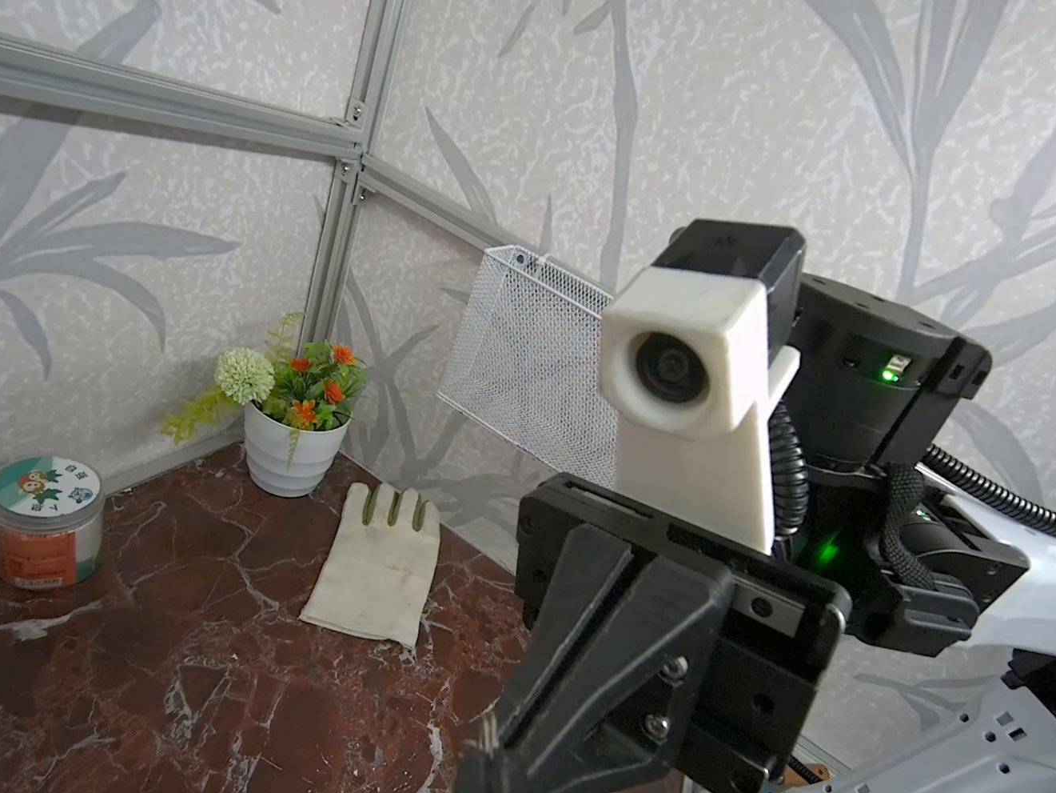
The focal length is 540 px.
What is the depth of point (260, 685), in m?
0.51
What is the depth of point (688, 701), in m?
0.15
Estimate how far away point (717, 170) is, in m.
0.58
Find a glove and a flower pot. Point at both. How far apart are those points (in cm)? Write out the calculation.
Glove: at (380, 565), depth ≈ 67.7 cm
Flower pot: at (284, 474), depth ≈ 68.0 cm
Difference across the image ≈ 16.2 cm
Depth difference = 68.0 - 67.7 = 0.3 cm
Distance = √(difference across the image² + depth difference²) = √(16.2² + 0.3²) = 16.2 cm
